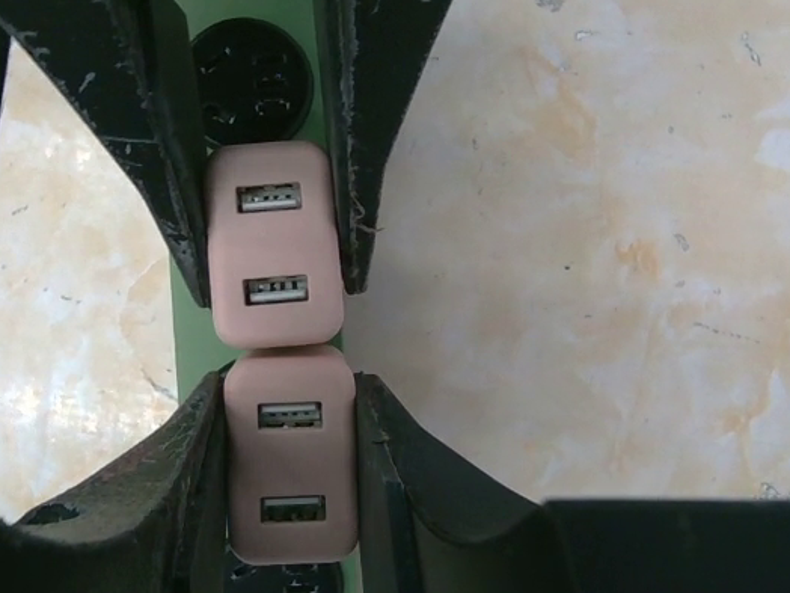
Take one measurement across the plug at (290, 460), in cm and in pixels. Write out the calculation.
Physical size ≈ 4.2 cm
Edge pixels: (287, 349), (293, 564)
Size in the image = √((293 - 287)² + (564 - 349)²) = 215 px
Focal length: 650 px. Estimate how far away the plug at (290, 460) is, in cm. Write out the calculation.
Distance from the camera = focal length × physical size / size in the image = 650 × 4.2 / 215 = 12.7 cm
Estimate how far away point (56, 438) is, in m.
0.212
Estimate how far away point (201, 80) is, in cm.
15.8
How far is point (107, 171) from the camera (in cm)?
20.7
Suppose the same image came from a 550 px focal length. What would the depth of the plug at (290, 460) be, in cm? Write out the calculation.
Distance from the camera = focal length × physical size / size in the image = 550 × 4.2 / 215 = 10.7 cm
